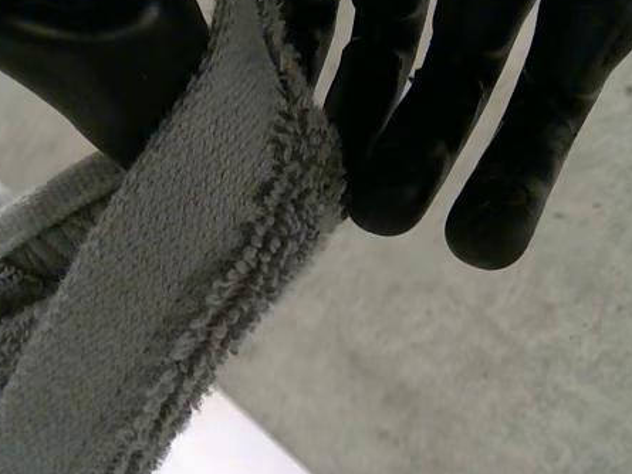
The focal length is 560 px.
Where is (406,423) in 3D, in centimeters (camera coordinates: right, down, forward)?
(11.3, 23.2, 68.3)

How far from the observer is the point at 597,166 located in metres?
0.62

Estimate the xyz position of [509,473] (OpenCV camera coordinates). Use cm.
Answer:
(23.0, 28.2, 64.9)

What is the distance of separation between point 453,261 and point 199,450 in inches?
14.57

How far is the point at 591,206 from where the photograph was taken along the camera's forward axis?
0.62 m

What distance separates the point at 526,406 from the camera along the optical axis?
0.64 meters

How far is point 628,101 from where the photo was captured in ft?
2.02

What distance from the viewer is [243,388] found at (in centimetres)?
74.1

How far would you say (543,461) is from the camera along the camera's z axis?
639mm

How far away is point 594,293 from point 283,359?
0.38 metres

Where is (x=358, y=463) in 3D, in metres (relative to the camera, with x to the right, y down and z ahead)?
(0.054, 0.290, 0.699)

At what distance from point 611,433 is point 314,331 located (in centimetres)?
36.5

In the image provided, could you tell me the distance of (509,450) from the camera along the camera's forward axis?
2.131 ft

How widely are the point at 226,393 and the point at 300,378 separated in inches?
4.22

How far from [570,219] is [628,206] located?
0.06 metres

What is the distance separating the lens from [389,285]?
0.69 meters

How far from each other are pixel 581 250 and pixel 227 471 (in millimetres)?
475

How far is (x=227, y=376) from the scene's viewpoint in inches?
29.40
